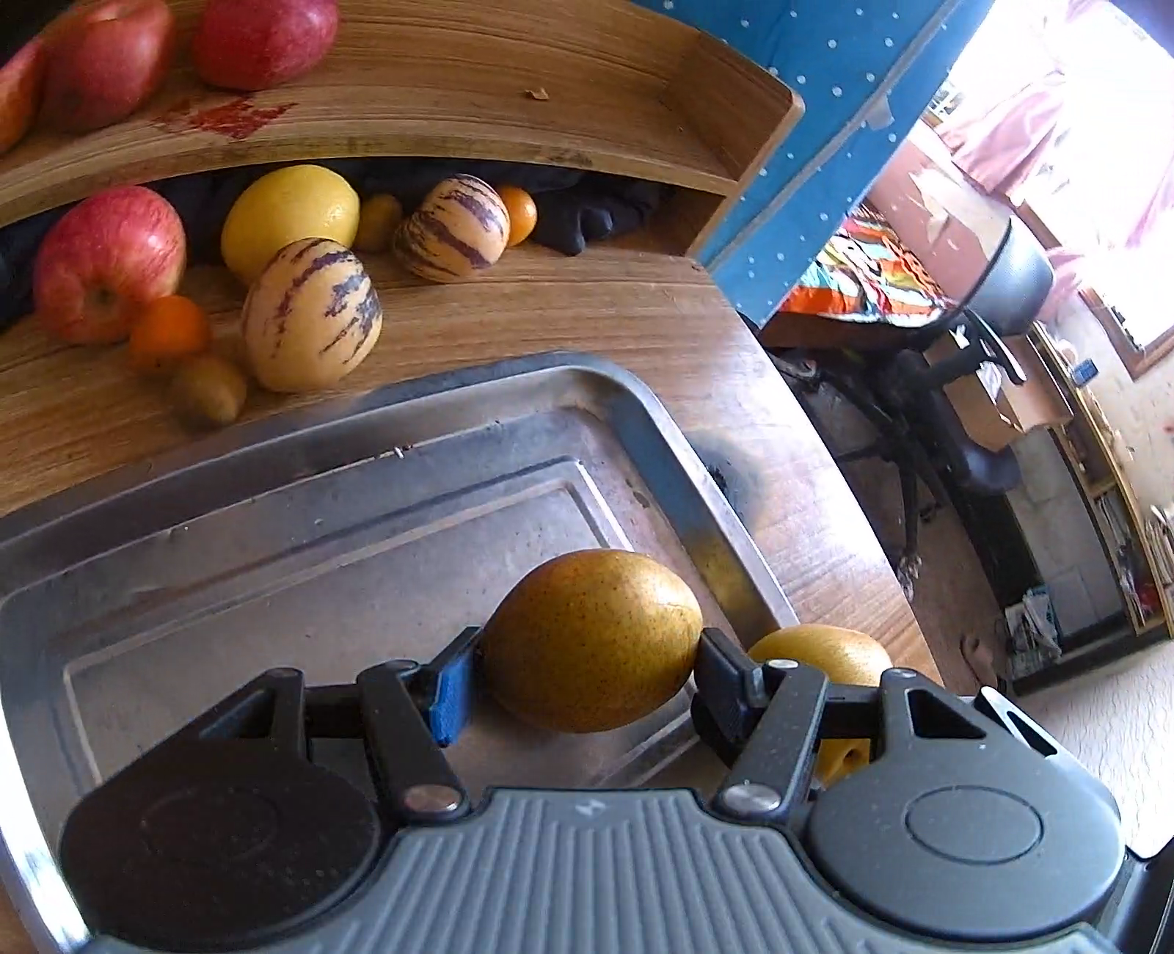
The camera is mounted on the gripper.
(1) Which side of the kiwi, right or left from the camera's view, can a gripper come in from sideways with no risk of bumping the brownish pear?
[a] left
[b] right
Solution: [a]
(2) Drag the kiwi horizontally toward the nearest side edge of the frame. Which of its sides is at the front, right or left?
[a] right
[b] left
Solution: [b]
(3) Turning the picture 90 degrees clockwise into portrait, which half would hold the metal tray near (309, 441), the top or bottom?
[a] top
[b] bottom
Solution: [a]
